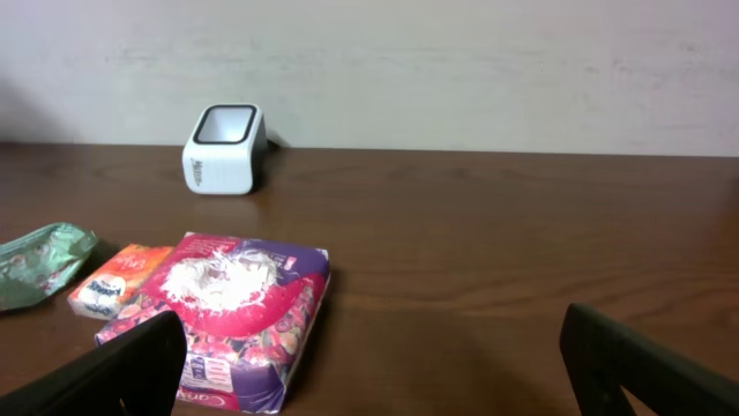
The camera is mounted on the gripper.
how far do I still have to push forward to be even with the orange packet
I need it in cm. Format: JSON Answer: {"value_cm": 16.7}
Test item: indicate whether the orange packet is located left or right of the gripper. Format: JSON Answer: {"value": "left"}
